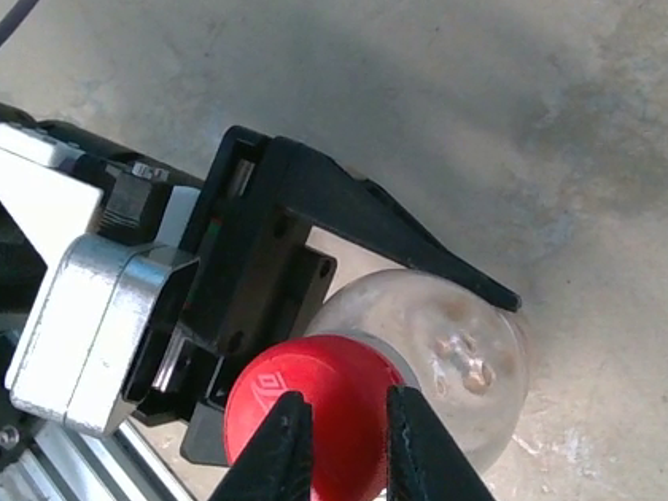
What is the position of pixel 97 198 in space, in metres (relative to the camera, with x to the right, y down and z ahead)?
(-0.055, -0.012, 0.144)

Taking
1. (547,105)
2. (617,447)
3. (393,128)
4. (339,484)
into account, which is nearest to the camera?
(339,484)

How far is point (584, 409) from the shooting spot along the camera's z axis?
0.31 meters

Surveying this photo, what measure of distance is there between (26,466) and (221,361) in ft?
0.99

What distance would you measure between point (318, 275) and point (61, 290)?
128 mm

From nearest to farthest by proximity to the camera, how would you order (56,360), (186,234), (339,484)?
1. (339,484)
2. (56,360)
3. (186,234)

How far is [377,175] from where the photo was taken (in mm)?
366

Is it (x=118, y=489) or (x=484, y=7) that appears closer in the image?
(x=484, y=7)

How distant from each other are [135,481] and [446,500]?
0.39 meters

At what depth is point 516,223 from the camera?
334 mm

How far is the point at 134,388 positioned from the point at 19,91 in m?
0.41

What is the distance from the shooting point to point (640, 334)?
1.009 ft

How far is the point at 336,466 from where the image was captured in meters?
0.10

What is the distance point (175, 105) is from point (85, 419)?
1.053 feet

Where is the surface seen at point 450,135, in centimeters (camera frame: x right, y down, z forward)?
(6.7, -6.6, 35.2)

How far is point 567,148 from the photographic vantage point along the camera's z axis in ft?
1.08

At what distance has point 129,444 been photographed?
1.365 ft

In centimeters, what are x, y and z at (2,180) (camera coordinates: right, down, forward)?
(-7.8, -1.7, 14.7)

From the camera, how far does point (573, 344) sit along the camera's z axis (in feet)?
1.04

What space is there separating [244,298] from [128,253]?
0.224ft

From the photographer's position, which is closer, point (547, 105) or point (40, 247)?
point (40, 247)

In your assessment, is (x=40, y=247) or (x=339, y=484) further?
(x=40, y=247)

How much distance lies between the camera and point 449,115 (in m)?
0.35
